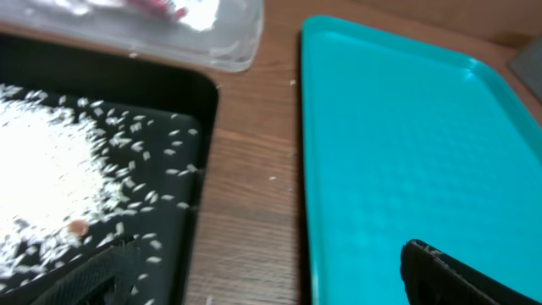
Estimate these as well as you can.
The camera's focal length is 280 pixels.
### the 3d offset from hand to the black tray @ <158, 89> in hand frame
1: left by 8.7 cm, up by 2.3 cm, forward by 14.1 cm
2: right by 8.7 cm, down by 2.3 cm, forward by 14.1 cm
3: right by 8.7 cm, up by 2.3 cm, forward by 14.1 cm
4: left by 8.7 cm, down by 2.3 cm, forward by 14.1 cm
1

